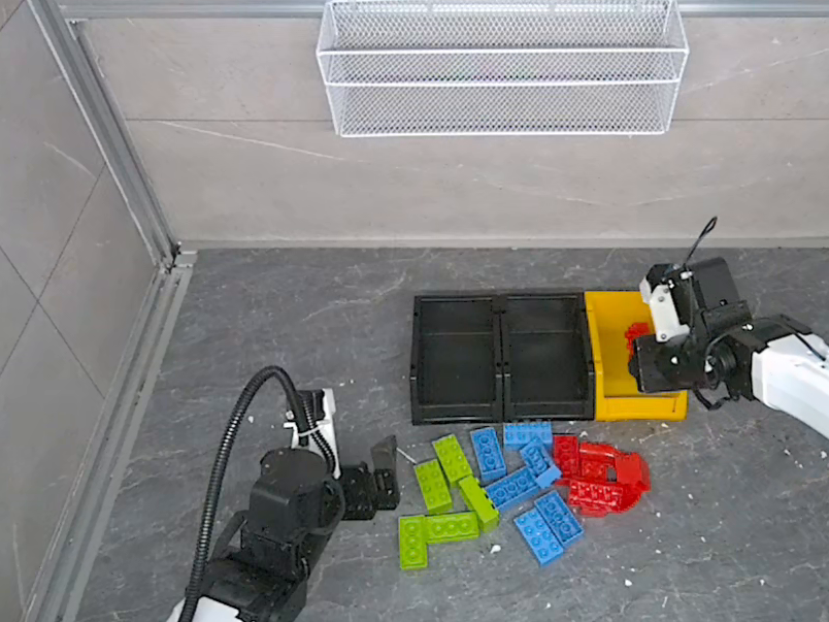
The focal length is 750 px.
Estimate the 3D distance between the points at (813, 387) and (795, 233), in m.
0.731
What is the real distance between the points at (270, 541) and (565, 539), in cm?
38.3
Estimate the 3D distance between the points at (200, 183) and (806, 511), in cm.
98.8
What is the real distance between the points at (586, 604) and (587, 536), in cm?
7.9
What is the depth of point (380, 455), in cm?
77.1
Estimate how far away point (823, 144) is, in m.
1.119
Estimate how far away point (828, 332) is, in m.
1.124
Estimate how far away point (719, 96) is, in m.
1.059
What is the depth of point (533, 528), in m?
0.905
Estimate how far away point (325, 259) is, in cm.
122.4
